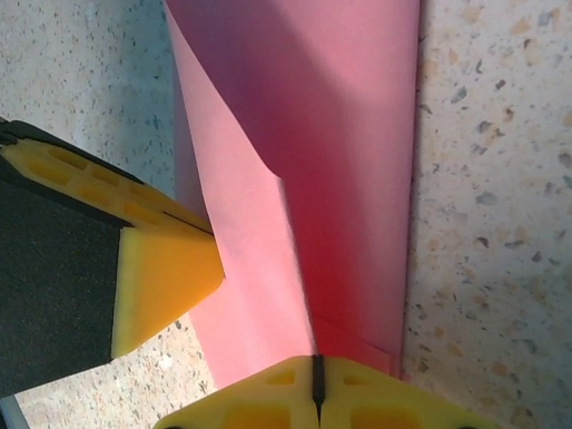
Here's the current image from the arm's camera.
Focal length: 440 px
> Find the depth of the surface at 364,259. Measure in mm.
96 mm.
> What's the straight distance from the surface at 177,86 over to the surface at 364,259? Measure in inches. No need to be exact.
4 in.
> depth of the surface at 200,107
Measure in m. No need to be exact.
0.13 m.
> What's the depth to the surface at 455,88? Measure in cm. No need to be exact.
8 cm.
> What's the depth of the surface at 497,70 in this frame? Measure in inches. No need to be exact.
3 in.
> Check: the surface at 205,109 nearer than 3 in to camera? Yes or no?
No.
